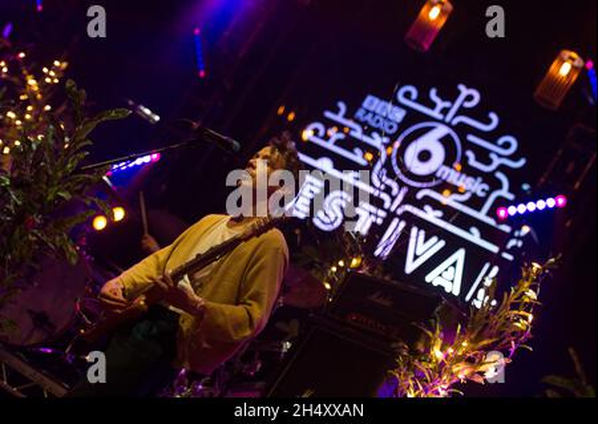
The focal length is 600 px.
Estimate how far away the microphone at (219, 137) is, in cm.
321.8
